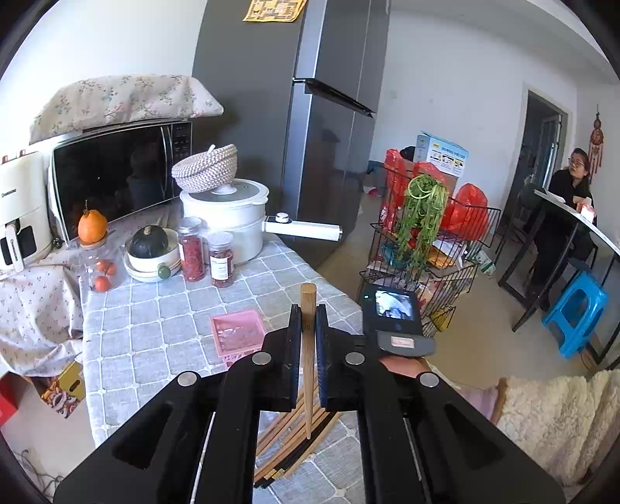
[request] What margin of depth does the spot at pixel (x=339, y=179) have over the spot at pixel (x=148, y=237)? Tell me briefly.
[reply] About 0.538 meters.
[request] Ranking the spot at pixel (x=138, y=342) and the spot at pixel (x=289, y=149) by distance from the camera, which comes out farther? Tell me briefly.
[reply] My answer is the spot at pixel (x=289, y=149).
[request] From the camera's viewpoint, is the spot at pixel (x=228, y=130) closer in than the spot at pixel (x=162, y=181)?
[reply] No
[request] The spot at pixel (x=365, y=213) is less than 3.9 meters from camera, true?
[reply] Yes
